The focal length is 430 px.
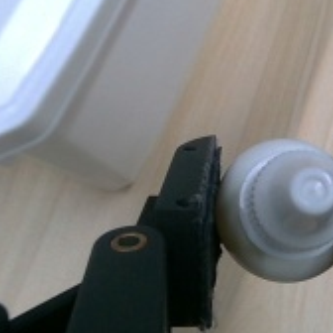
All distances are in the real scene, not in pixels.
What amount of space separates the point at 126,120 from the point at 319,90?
0.110m

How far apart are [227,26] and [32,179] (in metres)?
0.141

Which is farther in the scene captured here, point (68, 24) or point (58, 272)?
point (58, 272)

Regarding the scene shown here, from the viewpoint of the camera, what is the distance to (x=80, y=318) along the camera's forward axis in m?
0.058

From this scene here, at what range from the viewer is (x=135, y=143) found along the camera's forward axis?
0.224 m

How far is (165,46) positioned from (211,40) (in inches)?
1.90

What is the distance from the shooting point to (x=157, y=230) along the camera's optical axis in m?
0.076

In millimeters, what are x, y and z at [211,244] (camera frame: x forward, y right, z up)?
(86, 9, -15)

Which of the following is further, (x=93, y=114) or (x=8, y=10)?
(x=8, y=10)

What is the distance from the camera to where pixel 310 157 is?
8.1 cm

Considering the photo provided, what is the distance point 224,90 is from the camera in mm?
243

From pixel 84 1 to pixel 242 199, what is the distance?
7.3cm

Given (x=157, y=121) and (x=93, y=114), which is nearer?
(x=93, y=114)

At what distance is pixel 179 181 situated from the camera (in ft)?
0.286

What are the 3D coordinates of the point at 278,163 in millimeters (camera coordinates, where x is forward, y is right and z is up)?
(82, 22, 1)

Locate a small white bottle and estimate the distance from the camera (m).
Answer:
[284, 211], 0.078 m

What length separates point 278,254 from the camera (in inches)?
3.34

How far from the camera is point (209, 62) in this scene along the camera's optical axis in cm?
24.9
